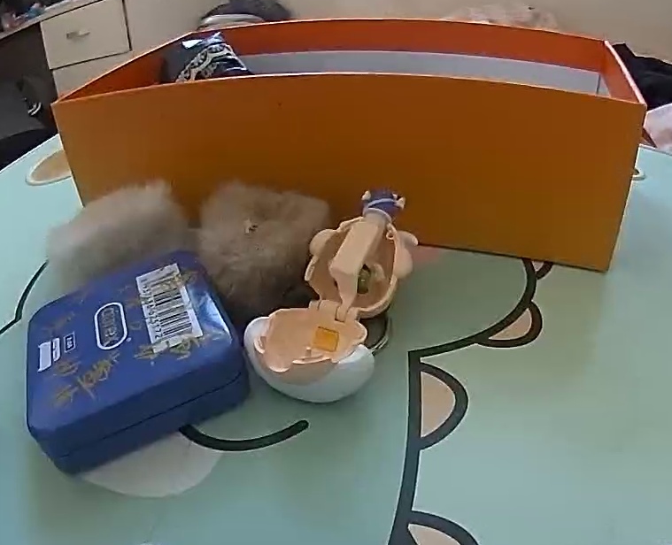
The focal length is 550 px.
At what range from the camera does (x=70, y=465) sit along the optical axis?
5.08 inches

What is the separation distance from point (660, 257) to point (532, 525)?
0.137 m

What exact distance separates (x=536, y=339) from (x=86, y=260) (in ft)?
0.508

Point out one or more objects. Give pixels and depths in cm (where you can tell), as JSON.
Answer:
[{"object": "open beige toy", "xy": [336, 310]}, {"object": "orange box", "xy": [359, 164], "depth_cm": 19.0}, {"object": "table", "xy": [633, 425], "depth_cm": 13.0}, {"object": "blue tin", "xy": [137, 363], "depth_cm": 13.6}]

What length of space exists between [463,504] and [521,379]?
4.6 centimetres

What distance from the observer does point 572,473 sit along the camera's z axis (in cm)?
12.0

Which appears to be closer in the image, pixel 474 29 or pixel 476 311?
pixel 476 311

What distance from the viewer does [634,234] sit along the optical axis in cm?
20.7

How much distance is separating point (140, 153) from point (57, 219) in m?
0.094

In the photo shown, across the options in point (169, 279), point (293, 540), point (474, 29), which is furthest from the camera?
point (474, 29)

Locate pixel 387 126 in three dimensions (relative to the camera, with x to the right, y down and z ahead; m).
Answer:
(0.016, -0.049, 0.178)

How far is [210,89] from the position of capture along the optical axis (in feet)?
0.611

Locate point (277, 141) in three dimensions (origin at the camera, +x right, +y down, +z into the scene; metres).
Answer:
(-0.021, -0.048, 0.193)

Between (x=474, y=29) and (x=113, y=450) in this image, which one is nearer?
(x=113, y=450)

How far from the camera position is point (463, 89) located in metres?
0.162

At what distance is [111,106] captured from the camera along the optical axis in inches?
7.94

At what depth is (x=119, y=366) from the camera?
0.136 m

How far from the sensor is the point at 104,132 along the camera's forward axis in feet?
0.688
